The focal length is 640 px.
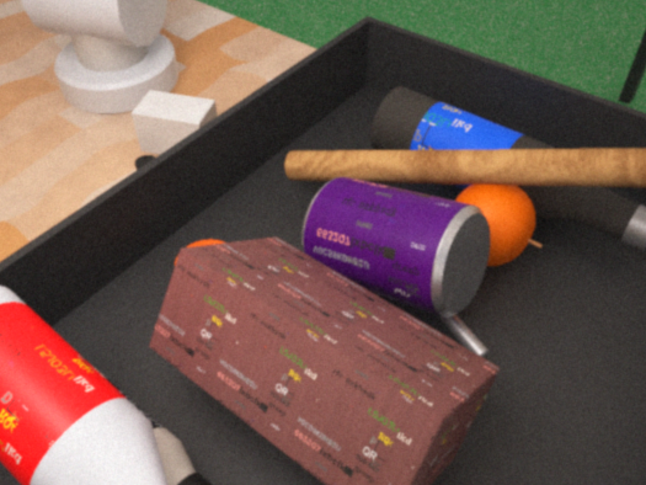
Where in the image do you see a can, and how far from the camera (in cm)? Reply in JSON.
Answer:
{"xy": [400, 243], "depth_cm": 39.4}

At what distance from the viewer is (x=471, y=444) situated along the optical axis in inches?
15.38

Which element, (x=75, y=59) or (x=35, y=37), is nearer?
(x=75, y=59)

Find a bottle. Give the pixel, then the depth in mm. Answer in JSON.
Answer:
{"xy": [47, 414], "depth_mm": 292}

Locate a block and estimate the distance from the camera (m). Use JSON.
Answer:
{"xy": [169, 120], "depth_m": 0.553}

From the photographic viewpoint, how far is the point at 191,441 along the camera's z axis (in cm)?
39.2

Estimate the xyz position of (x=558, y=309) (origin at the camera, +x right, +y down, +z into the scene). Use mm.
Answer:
(168, 48, 461)

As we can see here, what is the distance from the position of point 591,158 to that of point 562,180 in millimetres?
22

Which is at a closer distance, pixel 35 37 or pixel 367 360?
pixel 367 360

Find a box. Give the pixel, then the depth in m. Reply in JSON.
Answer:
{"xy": [323, 369], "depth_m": 0.314}

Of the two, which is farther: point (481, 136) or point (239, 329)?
point (481, 136)

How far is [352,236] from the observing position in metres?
0.415

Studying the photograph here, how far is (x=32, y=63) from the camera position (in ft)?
2.296

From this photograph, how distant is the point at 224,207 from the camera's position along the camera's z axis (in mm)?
534

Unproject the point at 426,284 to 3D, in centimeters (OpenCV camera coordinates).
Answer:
(6.2, 2.6, 38.7)

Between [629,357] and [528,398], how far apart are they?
80mm

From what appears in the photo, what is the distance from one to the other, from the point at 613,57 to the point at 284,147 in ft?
6.724

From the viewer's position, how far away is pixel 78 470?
0.282 m

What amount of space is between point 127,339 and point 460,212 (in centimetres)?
24.3

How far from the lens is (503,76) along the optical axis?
55.2 centimetres

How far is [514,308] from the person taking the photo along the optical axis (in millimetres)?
462
